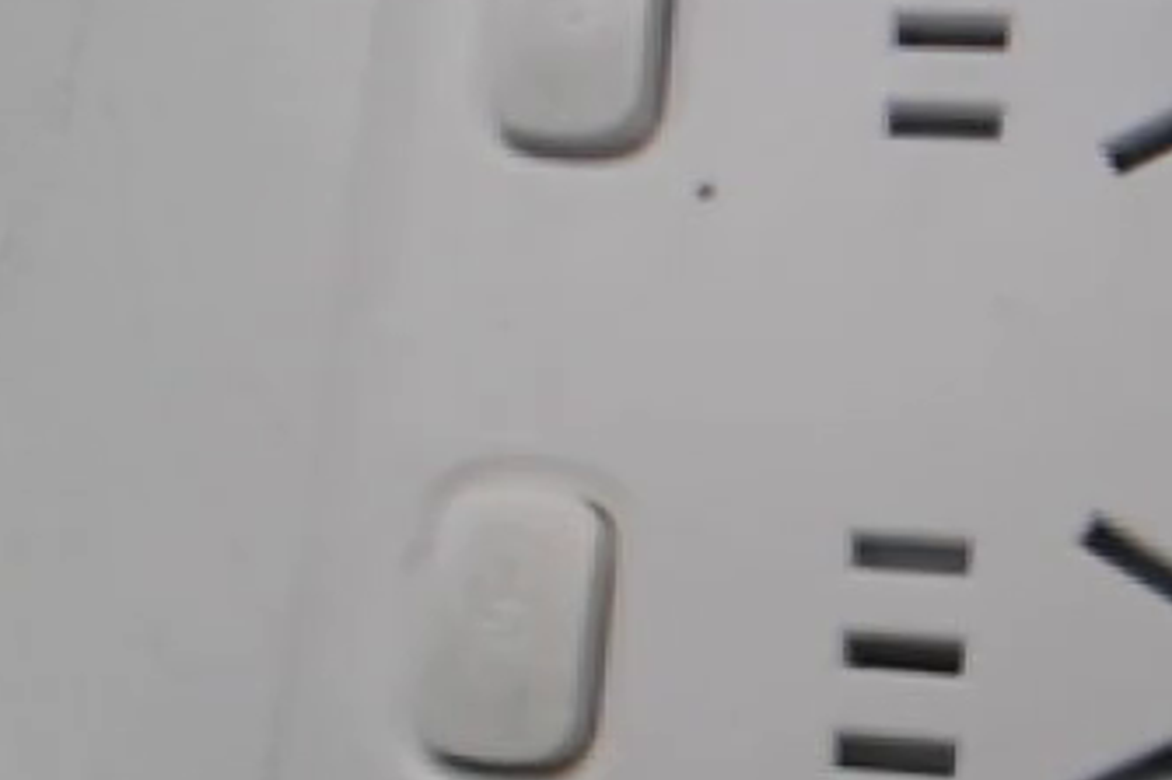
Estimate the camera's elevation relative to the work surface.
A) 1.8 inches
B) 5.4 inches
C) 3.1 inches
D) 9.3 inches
B
